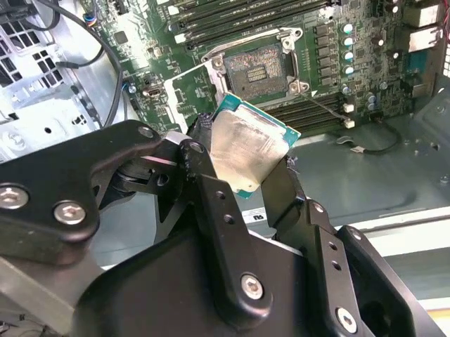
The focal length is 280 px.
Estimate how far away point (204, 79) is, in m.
0.30
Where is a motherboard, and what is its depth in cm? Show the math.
Location: (300, 59)
Endpoints: (122, 67), (439, 67)
Size in the image = 439 - 122 = 317 px
True size: about 30.8 cm
Depth = focal length * true size / size in the image = 280 * 30.8 / 317 = 27.2 cm
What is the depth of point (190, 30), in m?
0.27
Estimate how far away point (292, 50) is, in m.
0.27
